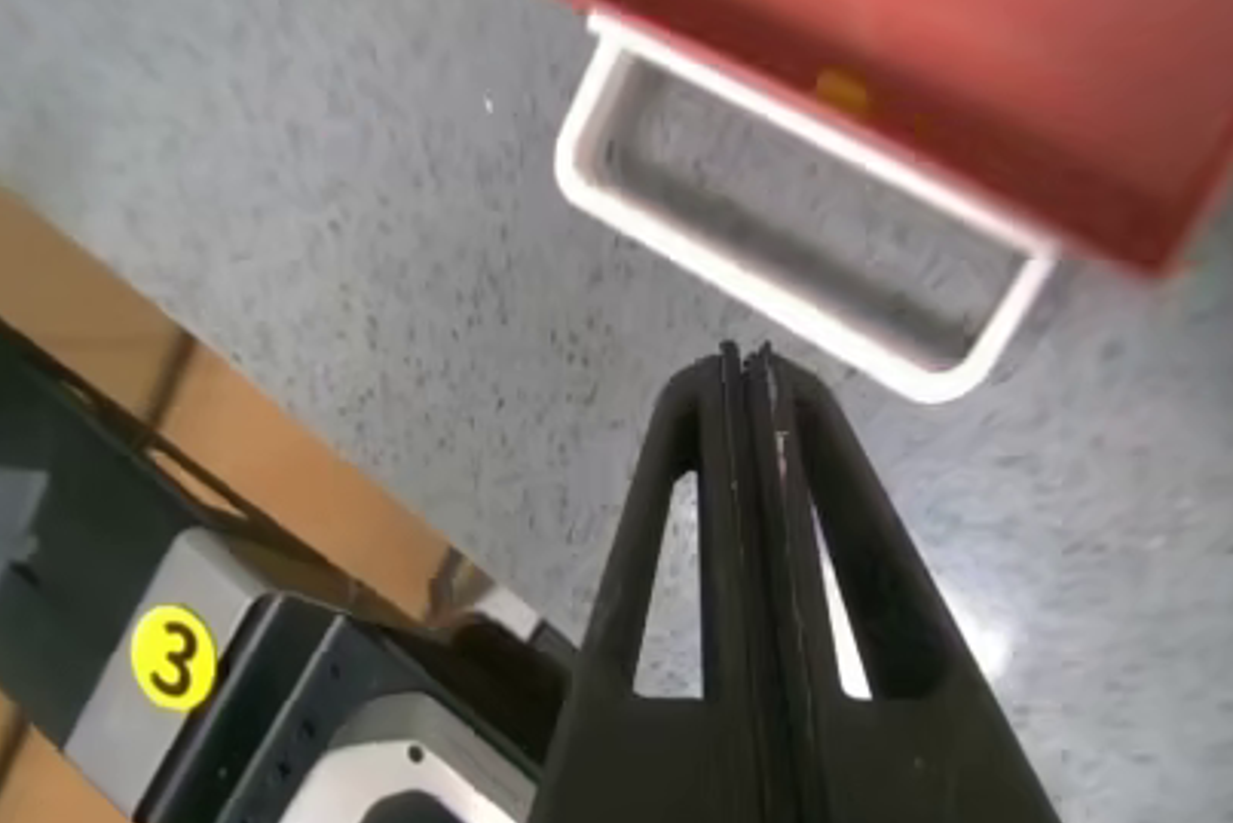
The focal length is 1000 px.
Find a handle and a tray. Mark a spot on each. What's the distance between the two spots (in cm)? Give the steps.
Handle: pixel (640, 218), depth ~ 30.2 cm
Tray: pixel (1026, 35), depth ~ 29.2 cm
Difference across the image ~ 12.5 cm
Depth difference = 30.2 - 29.2 = 1.0 cm
Straight-line distance = sqrt(difference across the image**2 + depth difference**2) = sqrt(12.5**2 + 1.0**2) = 12.5 cm
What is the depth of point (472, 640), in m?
0.52
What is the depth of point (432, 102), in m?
0.37
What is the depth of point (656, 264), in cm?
34.3
